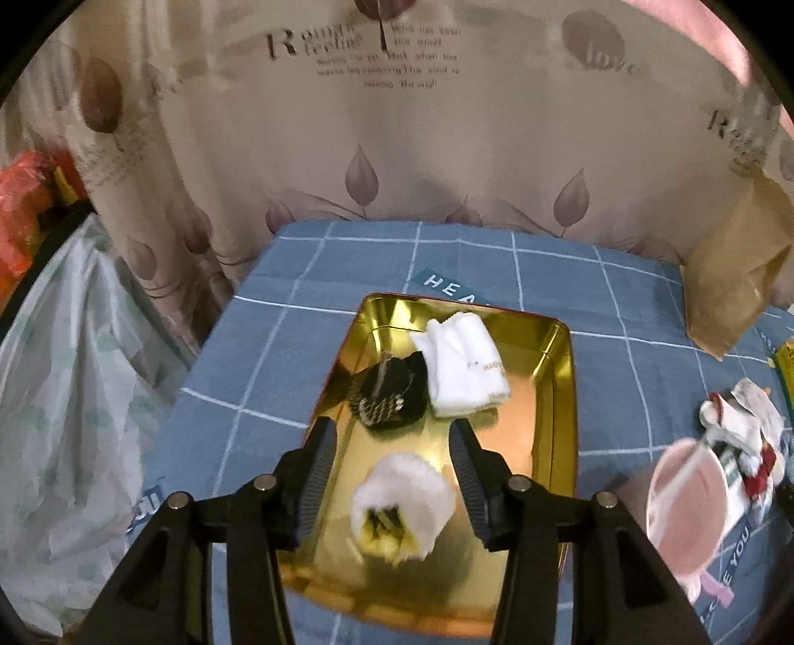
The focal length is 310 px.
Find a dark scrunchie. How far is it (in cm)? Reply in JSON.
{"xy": [390, 395], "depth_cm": 21.9}
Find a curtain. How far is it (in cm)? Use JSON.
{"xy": [447, 149], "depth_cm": 30.2}
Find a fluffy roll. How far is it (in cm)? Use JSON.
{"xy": [402, 501], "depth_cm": 15.5}
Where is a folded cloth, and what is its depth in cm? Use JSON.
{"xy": [464, 370], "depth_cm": 21.7}
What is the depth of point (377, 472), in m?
0.18
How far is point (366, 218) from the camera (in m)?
0.41
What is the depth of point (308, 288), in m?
0.34
